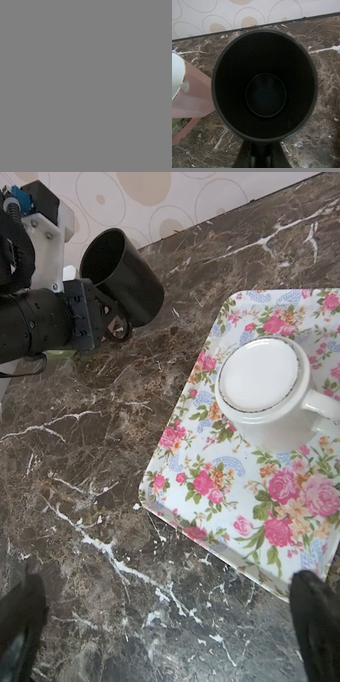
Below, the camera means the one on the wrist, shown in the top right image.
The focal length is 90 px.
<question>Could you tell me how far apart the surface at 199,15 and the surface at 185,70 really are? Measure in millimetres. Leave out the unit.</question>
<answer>259</answer>
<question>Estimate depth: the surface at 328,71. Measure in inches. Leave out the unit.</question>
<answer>8</answer>
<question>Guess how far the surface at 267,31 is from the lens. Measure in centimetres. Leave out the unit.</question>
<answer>8</answer>
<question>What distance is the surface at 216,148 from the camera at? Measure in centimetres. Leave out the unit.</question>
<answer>19</answer>
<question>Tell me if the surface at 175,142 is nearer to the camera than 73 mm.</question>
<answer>no</answer>
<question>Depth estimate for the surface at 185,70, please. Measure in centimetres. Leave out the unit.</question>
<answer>13</answer>
